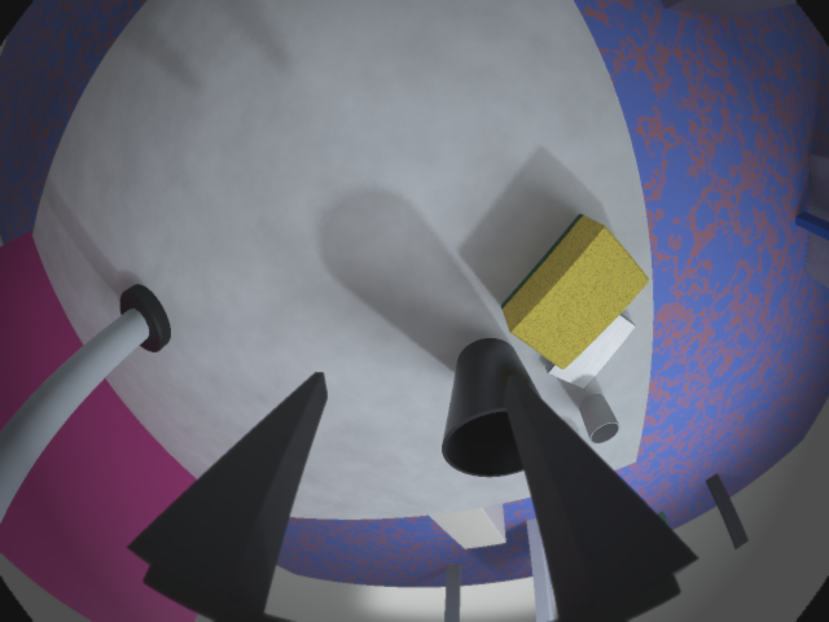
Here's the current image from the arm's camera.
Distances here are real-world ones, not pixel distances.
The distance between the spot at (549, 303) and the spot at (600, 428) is 18.8 centimeters.
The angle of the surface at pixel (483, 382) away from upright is 8 degrees.
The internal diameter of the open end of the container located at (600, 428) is 3.2 centimeters.
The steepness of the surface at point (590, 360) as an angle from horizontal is 0 degrees.
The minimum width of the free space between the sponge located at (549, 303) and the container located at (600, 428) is 9.2 centimeters.
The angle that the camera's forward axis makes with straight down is 29 degrees.
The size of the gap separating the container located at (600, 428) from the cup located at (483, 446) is 9.0 centimeters.
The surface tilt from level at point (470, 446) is 82 degrees.
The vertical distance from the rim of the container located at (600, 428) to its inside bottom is 3.6 centimeters.
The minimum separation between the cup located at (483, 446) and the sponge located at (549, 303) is 1.7 centimeters.
